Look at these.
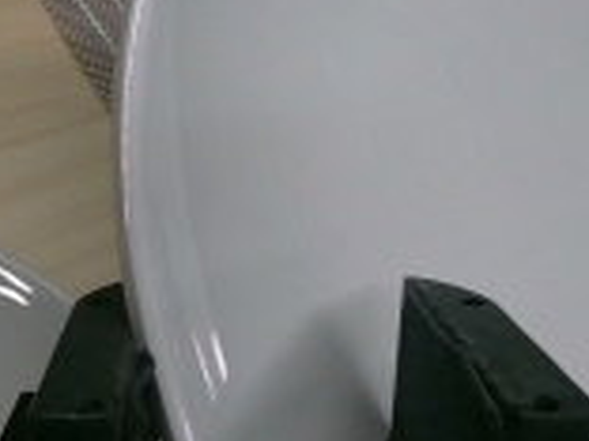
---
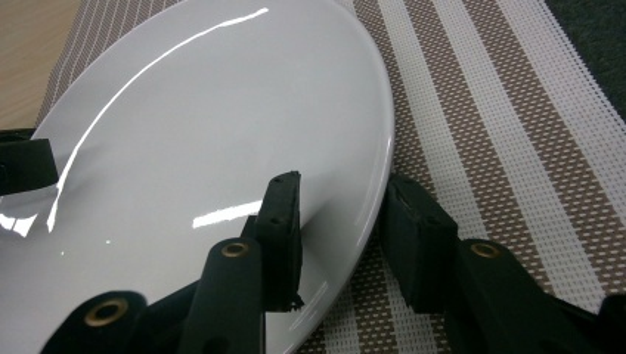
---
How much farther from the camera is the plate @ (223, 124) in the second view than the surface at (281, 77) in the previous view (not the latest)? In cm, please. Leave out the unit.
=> 3.7
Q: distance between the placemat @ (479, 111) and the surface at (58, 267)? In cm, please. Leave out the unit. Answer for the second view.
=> 19.6
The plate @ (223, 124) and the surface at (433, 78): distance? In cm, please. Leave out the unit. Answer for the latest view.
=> 9.6
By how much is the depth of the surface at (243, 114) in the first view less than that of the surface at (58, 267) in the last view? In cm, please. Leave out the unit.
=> 4.2
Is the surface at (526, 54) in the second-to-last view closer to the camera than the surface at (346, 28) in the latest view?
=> Nope.
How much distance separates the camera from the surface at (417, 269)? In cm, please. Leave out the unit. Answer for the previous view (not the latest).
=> 12.8
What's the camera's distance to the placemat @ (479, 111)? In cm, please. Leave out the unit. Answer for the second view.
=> 12.1
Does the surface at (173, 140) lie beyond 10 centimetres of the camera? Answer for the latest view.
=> Yep.
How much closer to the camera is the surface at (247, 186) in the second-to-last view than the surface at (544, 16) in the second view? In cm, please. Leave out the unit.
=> 2.1
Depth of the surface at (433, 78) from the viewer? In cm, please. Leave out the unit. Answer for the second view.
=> 13.3
